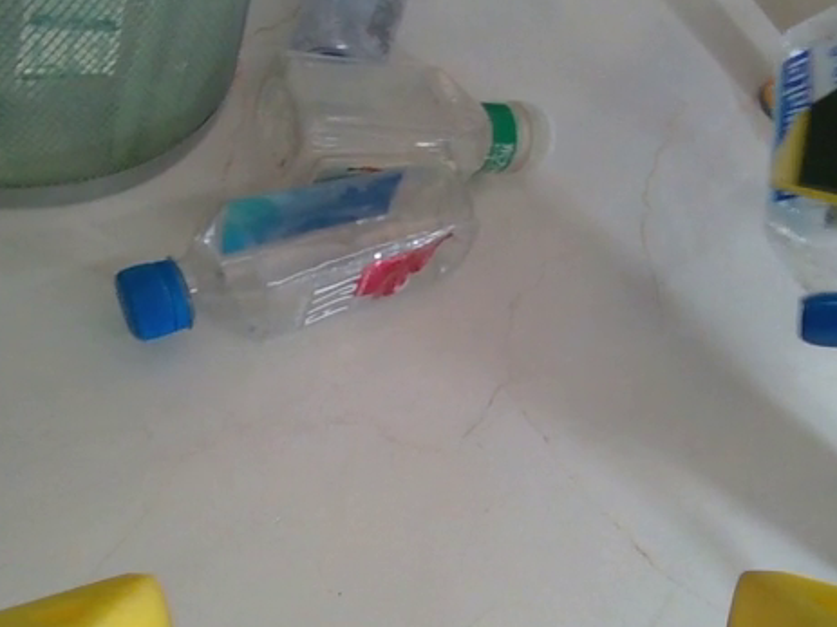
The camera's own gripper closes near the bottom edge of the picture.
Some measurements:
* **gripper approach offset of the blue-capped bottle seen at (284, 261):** 20.9 cm.
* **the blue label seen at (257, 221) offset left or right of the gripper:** Left 7.7 cm.
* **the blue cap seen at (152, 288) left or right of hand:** Left.
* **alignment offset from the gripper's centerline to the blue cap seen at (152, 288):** Left 11.4 cm / down 2.8 cm.
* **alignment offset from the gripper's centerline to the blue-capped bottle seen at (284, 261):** Left 6.6 cm / down 2.3 cm.
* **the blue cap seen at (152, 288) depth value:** 27.7 cm.
